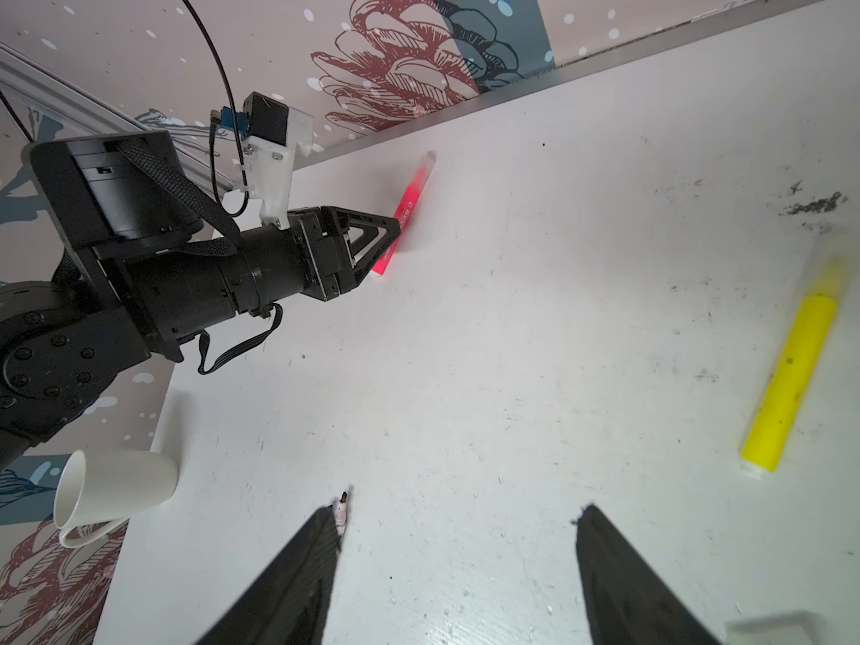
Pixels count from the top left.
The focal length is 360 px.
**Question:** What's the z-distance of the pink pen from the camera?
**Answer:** around 0.387 meters

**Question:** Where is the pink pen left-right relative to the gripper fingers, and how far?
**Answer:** 0.048 meters to the left

